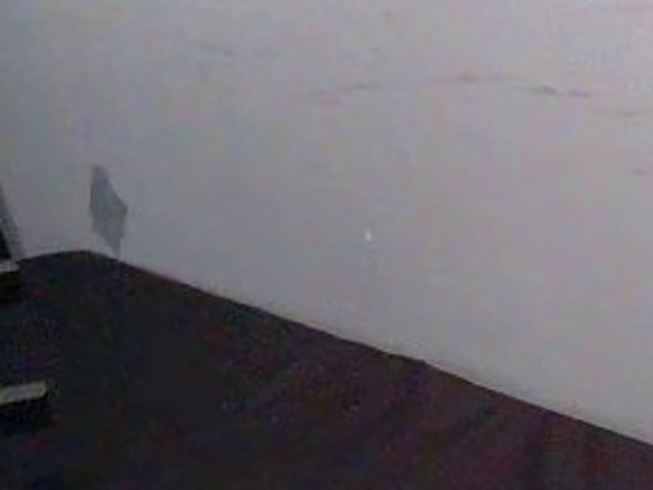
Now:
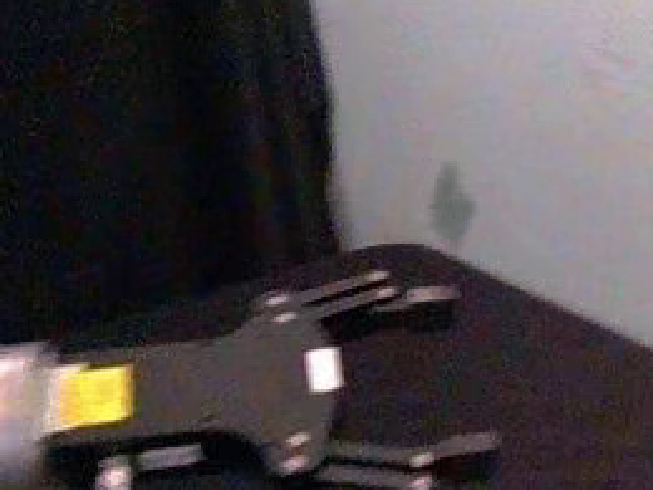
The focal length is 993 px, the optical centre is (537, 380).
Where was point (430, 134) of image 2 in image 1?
[76, 138]
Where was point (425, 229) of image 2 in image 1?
[89, 234]
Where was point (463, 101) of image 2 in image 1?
[100, 103]
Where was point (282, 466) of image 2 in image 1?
out of view
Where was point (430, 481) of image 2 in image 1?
out of view
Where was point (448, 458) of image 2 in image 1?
out of view
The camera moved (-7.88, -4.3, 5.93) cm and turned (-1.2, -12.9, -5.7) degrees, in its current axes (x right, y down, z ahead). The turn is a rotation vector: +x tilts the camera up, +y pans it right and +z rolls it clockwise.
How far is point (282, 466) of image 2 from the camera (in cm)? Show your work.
Same point in image 1: out of view, so can't triangulate
Estimated depth ≈ 32.0 cm
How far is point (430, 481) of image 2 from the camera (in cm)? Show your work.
Same point in image 1: out of view, so can't triangulate
Estimated depth ≈ 32.9 cm
